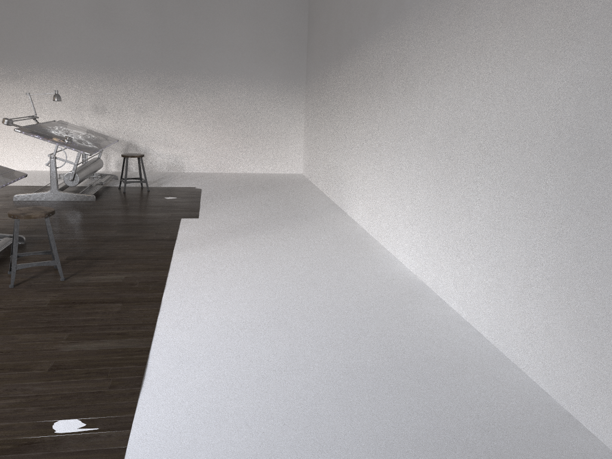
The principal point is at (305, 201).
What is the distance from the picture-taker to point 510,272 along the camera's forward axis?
9.94 ft

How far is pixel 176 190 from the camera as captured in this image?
304 inches

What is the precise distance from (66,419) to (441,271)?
2644mm

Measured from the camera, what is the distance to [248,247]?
503 centimetres

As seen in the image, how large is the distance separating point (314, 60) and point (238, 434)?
739 centimetres

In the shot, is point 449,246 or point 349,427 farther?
point 449,246

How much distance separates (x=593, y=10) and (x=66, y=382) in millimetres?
3043

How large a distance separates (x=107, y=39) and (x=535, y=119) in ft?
26.1

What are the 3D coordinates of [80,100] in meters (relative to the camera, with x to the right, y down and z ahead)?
(-3.83, -1.73, 9.01)

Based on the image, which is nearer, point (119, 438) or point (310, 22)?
point (119, 438)

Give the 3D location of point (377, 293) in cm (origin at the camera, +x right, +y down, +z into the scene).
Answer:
(54, 69, 398)

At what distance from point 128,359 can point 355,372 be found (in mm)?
1229

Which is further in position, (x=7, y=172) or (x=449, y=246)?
(x=7, y=172)

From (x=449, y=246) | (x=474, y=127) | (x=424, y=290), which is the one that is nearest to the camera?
(x=474, y=127)

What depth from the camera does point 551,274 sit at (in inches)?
105

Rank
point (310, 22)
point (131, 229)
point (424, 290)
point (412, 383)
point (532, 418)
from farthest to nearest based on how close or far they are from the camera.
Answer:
point (310, 22) > point (131, 229) > point (424, 290) > point (412, 383) > point (532, 418)

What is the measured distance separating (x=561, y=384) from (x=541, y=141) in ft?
4.00

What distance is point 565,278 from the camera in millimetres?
2560

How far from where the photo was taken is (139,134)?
9292mm

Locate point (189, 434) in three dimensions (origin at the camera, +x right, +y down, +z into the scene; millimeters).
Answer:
(-499, 993, 2262)

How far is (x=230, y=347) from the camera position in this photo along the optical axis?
9.99 ft

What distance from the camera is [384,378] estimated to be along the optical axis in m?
2.78

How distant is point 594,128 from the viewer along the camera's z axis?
2365 mm
